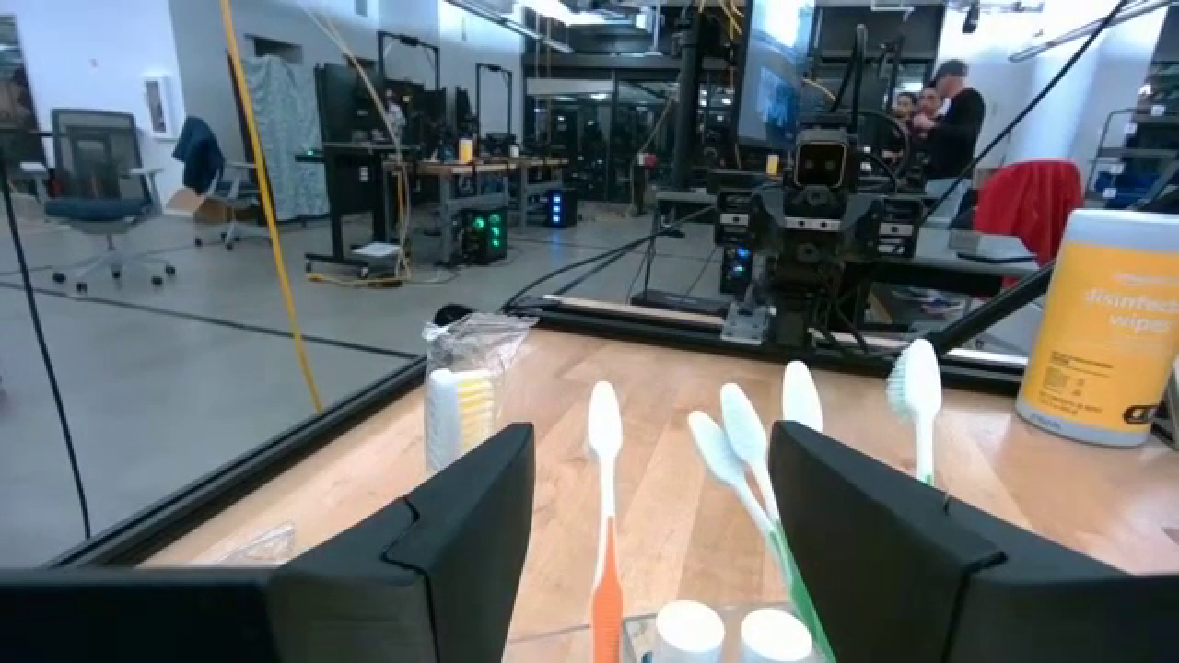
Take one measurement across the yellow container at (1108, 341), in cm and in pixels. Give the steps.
Actual span ≈ 21.0 cm
Opposite edges: (1080, 438), (1143, 213)
Span in the image = sqrt((1143 - 1080)^2 + (438 - 213)^2) = 234 px
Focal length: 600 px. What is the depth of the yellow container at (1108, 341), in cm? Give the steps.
Depth = focal length * actual span / span in the image = 600 * 21.0 / 234 = 53.8 cm
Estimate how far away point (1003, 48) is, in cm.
482.3
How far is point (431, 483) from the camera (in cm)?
8.0
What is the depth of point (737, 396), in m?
0.234
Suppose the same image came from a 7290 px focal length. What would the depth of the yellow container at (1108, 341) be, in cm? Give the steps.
Depth = focal length * actual span / span in the image = 7290 * 21.0 / 234 = 654.2 cm
